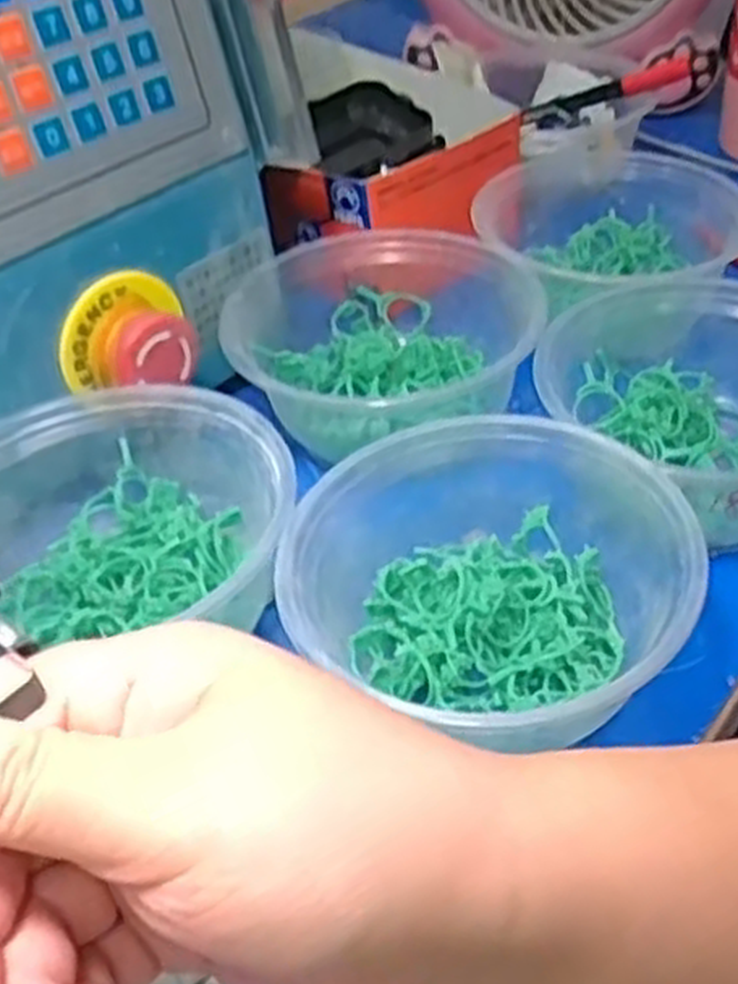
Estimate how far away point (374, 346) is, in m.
0.44
